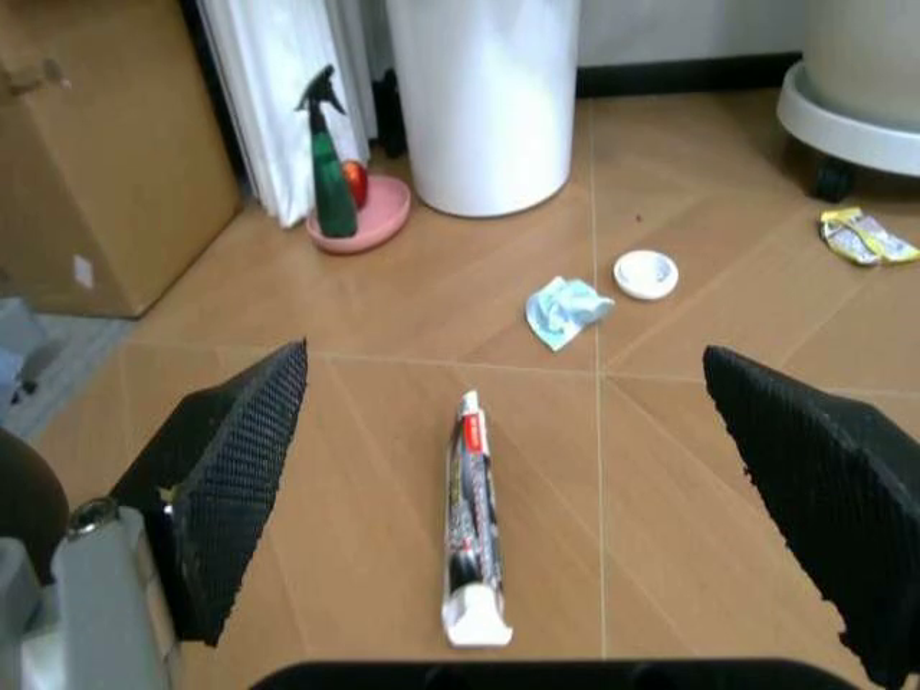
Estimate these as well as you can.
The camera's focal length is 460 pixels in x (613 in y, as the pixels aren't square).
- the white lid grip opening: 0.098 m
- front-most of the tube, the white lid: the tube
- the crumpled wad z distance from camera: 0.687 m
